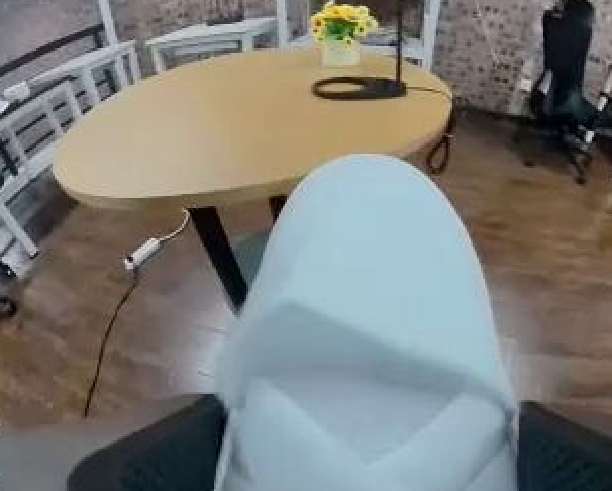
Figure out whether point column 487, row 77 or point column 162, row 316 is nearer the camera.
(a) point column 487, row 77
(b) point column 162, row 316

(b)

Next, the distance between point column 487, row 77 and point column 180, row 122.
(a) 5.8 ft
(b) 9.2 ft

(b)

Estimate the depth separation of point column 364, row 61 relative to point column 180, row 122.
(a) 0.9 ft
(b) 0.6 ft

(a)

Please estimate how far point column 364, row 61 lies from point column 134, row 37.
(a) 11.5 ft
(b) 20.2 ft
(c) 6.6 ft
(d) 35.3 ft

(a)

Farther one, point column 552, row 267 or point column 134, row 37?
(a) point column 134, row 37
(b) point column 552, row 267

(a)

